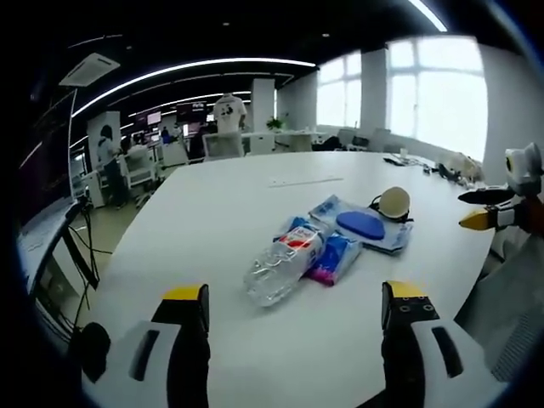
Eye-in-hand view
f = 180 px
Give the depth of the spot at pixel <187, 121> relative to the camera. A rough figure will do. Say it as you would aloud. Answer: two hundred sixty centimetres
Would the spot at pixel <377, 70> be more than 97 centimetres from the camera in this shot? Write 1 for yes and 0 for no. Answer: 1
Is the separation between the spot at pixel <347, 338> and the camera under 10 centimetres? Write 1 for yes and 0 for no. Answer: 0
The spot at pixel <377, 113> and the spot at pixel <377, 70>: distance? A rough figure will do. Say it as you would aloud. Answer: eighty-five centimetres
